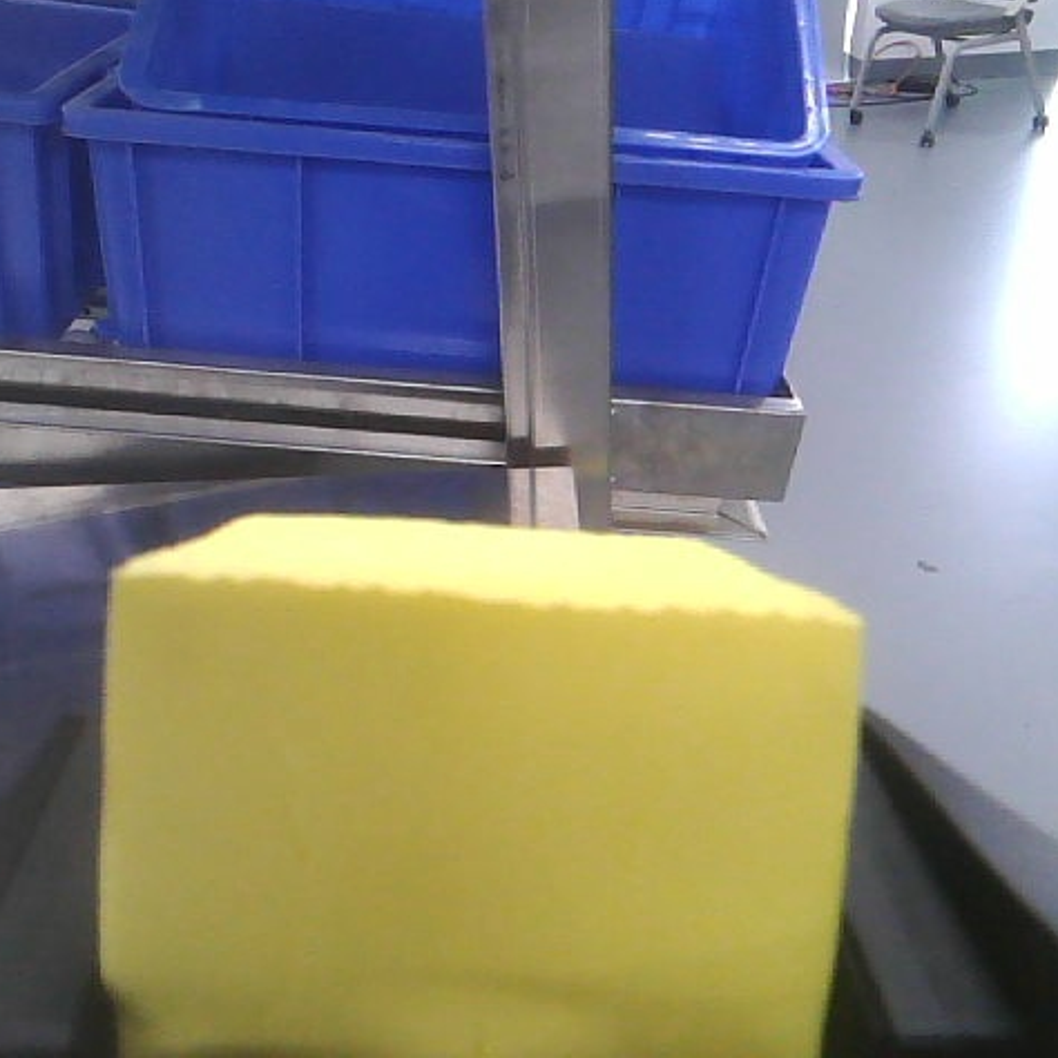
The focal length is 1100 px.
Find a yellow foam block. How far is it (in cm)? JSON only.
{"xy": [467, 791], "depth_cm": 8.0}
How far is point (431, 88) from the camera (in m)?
0.935
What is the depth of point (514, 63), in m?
0.551
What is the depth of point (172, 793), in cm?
8.1
